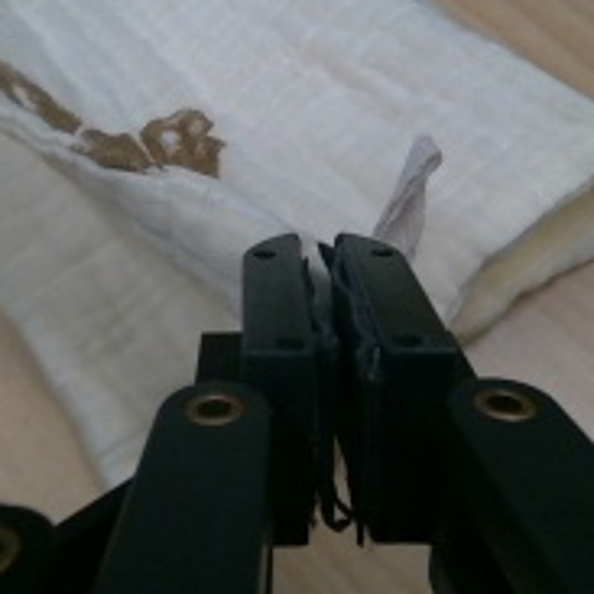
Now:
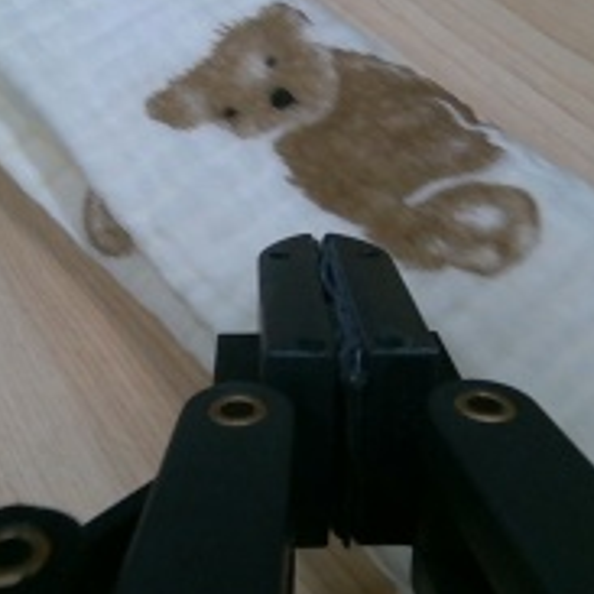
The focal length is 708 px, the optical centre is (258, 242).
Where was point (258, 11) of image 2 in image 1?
moved
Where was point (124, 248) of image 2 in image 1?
moved
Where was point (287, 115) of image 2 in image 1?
moved
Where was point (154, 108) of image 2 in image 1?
moved
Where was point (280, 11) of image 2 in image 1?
moved
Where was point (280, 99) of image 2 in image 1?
moved
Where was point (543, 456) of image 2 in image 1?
on the gripper
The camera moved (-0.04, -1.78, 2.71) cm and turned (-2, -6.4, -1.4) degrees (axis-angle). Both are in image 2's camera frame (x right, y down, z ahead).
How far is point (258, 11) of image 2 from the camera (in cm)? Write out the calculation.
Match in image 1: it moved, so can't triangulate
Estimated depth ≈ 16.6 cm
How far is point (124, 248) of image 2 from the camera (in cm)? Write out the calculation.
Match in image 1: it moved, so can't triangulate
Estimated depth ≈ 14.5 cm
